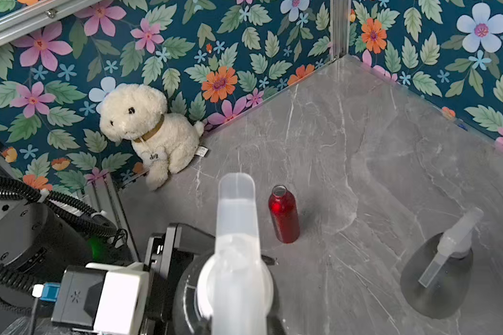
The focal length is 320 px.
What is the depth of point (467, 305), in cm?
48.2
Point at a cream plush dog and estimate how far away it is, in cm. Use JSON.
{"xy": [147, 128], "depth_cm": 70.0}
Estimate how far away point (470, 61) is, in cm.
62.8
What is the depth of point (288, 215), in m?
0.547
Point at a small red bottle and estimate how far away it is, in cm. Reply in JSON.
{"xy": [285, 212], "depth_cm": 54.1}
